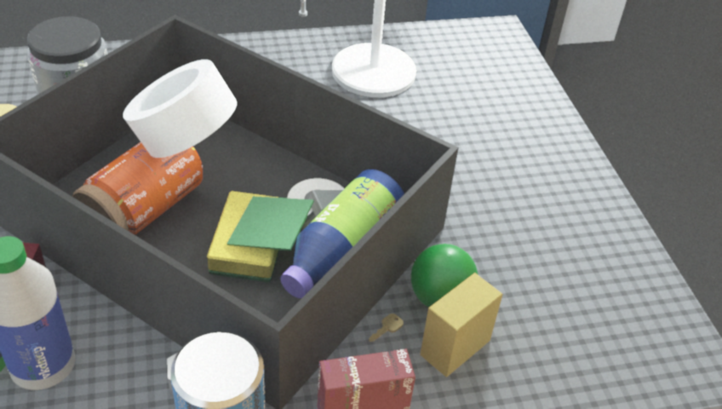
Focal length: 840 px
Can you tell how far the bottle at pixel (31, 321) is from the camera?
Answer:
0.71 m or so.
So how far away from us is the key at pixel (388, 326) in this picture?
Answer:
The camera is 0.85 m from the key at pixel (388, 326).
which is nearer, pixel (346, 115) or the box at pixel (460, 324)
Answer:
Closer: the box at pixel (460, 324)
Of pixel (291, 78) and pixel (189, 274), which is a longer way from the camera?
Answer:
Pixel (291, 78).
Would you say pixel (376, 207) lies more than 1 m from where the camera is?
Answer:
No
